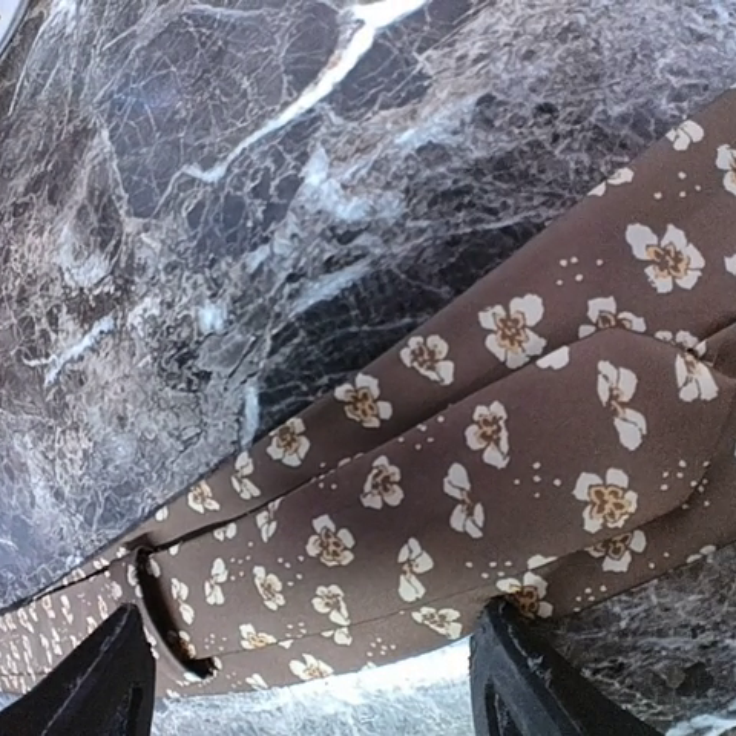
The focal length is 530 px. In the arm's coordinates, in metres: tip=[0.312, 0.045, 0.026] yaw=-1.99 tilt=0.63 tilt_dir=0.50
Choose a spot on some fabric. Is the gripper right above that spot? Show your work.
Fabric: pixel (598, 420)
Where the gripper would land: (338, 611)
Gap right in the picture ≈ 0.047 m
Gap up in the picture ≈ 0.045 m
Picture right, in the arm's axes = (cos(yaw), sin(yaw)) = (cos(-1.99), sin(-1.99)) = (-0.407, -0.913)
Picture up, in the arm's axes = (-sin(yaw), cos(yaw)) = (0.913, -0.407)
Move = gap right · picture right + gap up · picture up = 0.047 · (-0.407, -0.913) + 0.045 · (0.913, -0.407) = (0.022, -0.061) m
New position = tip + move = (0.312, 0.045) + (0.022, -0.061) = (0.334, -0.016) m
Length of the move = √(0.022² + (-0.061)²) = 0.065 m
Lined up (within 0.02 m)? 0.065 ≥ 0.02, so no
